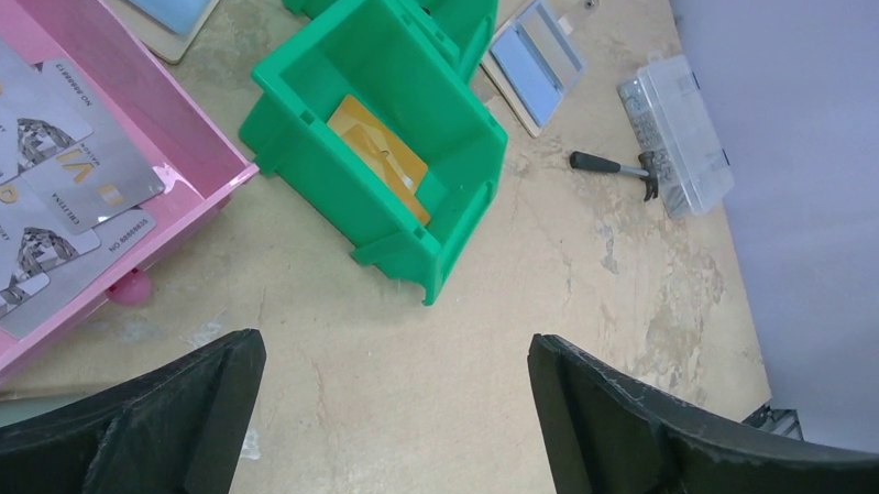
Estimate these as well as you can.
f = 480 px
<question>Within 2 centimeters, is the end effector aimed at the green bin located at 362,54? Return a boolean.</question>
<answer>false</answer>
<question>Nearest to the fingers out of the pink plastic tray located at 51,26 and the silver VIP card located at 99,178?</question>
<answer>the silver VIP card</answer>
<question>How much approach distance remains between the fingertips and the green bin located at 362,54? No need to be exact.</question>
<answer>26 centimeters</answer>
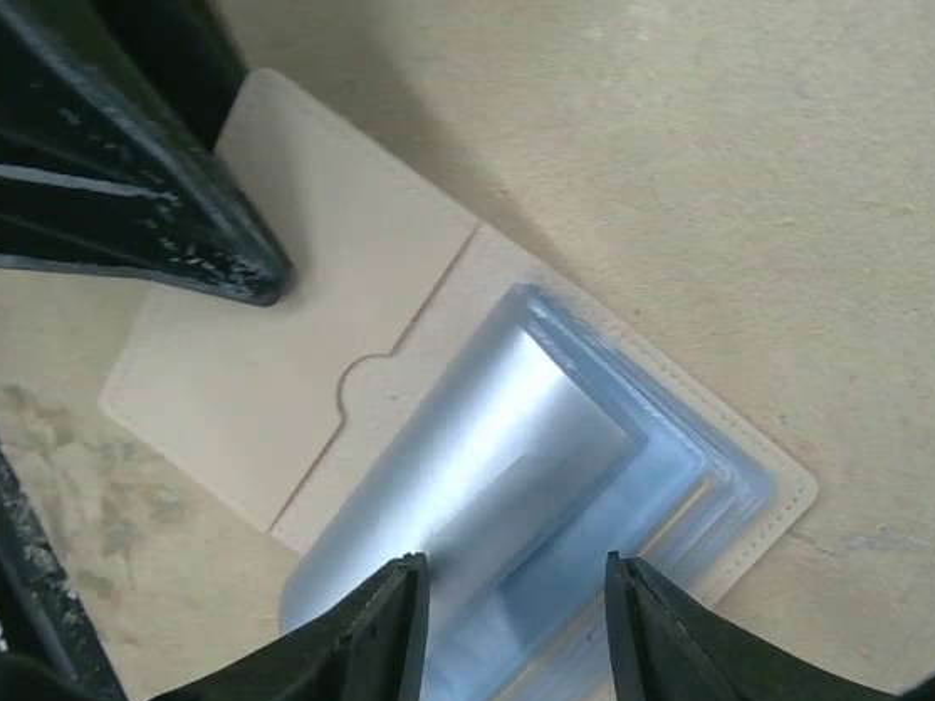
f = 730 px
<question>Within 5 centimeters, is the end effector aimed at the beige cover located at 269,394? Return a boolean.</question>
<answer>false</answer>
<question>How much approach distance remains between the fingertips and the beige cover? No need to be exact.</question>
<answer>6 centimeters</answer>
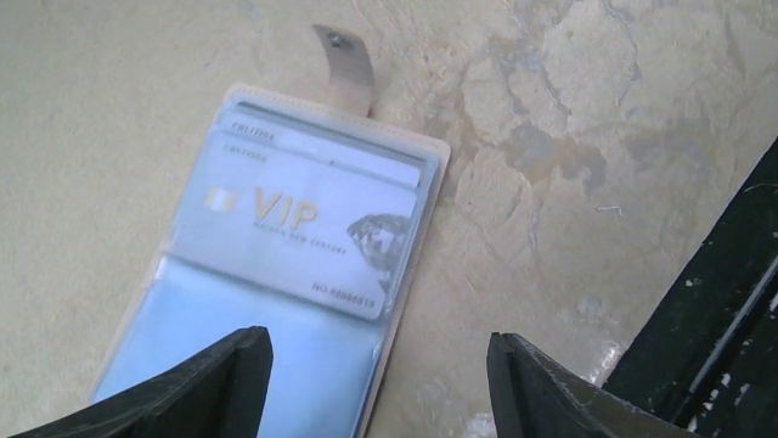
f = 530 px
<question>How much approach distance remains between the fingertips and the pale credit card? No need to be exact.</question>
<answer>7 centimeters</answer>
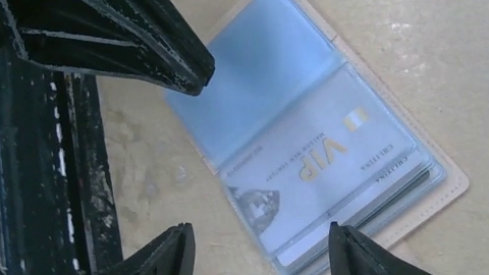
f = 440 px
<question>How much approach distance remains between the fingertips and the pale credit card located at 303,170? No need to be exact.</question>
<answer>7 centimeters</answer>
